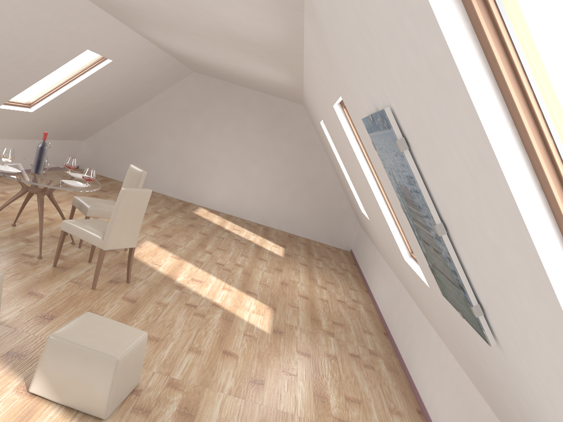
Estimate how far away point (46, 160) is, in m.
5.054
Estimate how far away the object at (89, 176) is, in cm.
514.5
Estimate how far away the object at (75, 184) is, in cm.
497.0
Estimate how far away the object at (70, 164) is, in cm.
549.8
